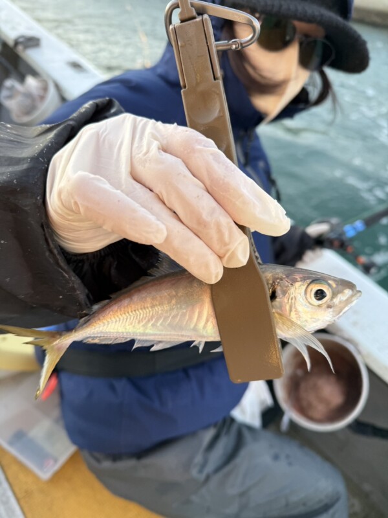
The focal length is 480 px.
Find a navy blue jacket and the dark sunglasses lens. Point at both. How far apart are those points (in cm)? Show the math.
Navy blue jacket: pixel (178, 389), depth ≈ 62.6 cm
Dark sunglasses lens: pixel (276, 33), depth ≈ 64.1 cm
Difference in the image plane ≈ 49.0 cm
Depth difference = 64.1 - 62.6 = 1.5 cm
Distance = √(difference in the image plane² + depth difference²) = √(49.0² + 1.5²) = 49.0 cm
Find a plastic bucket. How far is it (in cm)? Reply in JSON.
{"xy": [323, 386], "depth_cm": 87.8}
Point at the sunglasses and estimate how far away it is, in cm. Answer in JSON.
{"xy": [288, 35], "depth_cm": 65.0}
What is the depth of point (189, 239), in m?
0.43
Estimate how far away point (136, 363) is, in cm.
61.7
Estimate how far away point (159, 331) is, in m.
0.45
